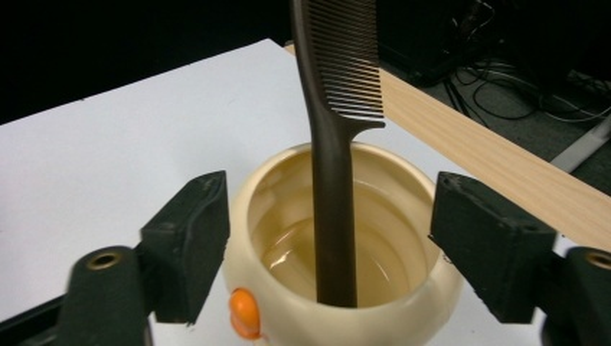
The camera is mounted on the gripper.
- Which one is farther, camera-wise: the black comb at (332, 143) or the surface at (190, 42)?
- I think the surface at (190, 42).
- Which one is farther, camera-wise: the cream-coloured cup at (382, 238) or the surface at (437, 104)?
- I think the surface at (437, 104).
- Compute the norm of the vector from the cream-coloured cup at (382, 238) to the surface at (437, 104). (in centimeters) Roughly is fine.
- About 26 cm apart.
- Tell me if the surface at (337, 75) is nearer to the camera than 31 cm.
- Yes.
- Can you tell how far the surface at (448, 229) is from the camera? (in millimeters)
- I'd say 88 mm.
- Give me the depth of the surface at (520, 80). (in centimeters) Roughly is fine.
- 155 cm from the camera.
